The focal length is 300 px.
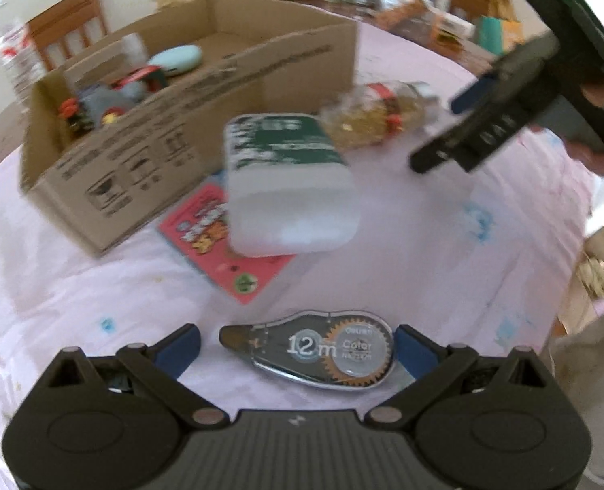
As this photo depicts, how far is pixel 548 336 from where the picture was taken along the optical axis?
142mm

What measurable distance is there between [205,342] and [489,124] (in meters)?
0.182

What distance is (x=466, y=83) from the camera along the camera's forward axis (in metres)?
0.290

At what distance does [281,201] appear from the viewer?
12.9cm

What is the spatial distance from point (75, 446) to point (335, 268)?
148 mm

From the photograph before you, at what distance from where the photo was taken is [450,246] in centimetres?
17.6

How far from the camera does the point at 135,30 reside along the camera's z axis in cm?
24.8

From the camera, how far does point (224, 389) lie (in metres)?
0.133

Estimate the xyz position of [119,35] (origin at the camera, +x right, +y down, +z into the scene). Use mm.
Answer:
(-210, -248, 238)

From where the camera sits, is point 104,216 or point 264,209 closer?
point 264,209

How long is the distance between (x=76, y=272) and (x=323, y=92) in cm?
22.3

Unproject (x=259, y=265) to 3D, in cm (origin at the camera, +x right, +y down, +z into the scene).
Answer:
(-2.2, 1.1, 15.8)

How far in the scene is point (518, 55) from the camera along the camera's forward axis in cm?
14.9

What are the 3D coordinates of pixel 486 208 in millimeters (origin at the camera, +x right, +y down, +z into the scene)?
(137, -29, 192)

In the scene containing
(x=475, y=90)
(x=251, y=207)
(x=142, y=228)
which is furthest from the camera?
(x=475, y=90)

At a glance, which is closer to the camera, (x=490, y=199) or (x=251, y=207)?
(x=251, y=207)

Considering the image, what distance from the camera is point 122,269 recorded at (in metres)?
0.164

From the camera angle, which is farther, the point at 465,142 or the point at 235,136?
the point at 235,136

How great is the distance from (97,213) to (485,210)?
257 mm

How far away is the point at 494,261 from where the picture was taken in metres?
0.171

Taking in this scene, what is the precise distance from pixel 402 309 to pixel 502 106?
12.0 cm

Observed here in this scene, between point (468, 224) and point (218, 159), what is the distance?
0.175 metres

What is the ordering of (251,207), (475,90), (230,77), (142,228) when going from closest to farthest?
(251,207), (230,77), (142,228), (475,90)
